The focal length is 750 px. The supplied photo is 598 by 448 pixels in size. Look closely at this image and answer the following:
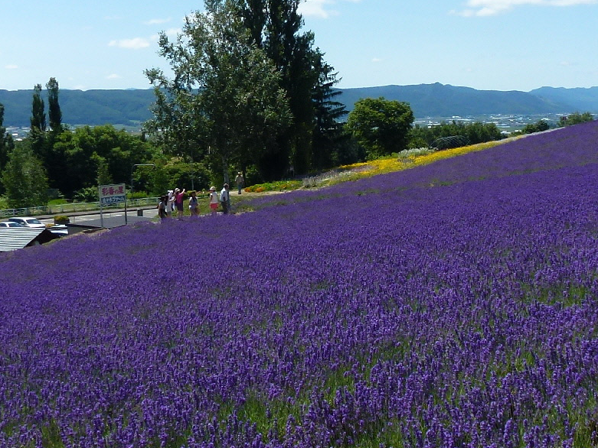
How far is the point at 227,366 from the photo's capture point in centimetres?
412

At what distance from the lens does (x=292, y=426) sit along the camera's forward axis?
3.24 metres

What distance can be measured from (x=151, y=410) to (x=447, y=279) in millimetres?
2926

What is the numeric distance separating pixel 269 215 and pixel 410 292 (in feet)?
31.8

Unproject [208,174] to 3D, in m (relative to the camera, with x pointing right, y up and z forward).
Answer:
(-4.19, 2.38, 35.49)

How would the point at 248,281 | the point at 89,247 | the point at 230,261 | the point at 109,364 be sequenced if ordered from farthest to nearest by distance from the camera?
the point at 89,247
the point at 230,261
the point at 248,281
the point at 109,364

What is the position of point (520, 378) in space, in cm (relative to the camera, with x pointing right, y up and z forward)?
(101, -69, 338)

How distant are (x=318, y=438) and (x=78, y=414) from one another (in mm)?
1249

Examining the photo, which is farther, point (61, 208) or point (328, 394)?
point (61, 208)

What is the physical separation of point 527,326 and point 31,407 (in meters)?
2.66

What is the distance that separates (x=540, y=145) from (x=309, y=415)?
24.7 m

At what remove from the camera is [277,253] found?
28.6ft

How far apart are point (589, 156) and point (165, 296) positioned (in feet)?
55.7

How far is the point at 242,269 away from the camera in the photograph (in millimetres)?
7914

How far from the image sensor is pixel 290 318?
5061mm

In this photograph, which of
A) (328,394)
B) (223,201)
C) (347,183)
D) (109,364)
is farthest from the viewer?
(347,183)

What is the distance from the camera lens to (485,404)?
3168 mm

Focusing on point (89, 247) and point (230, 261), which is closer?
point (230, 261)

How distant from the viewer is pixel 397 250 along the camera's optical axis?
7.69m

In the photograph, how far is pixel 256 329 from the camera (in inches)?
196

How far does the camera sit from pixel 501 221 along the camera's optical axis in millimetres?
8999

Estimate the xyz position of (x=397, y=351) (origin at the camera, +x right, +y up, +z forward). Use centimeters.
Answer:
(55, -69, 414)

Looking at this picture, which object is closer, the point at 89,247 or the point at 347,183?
the point at 89,247
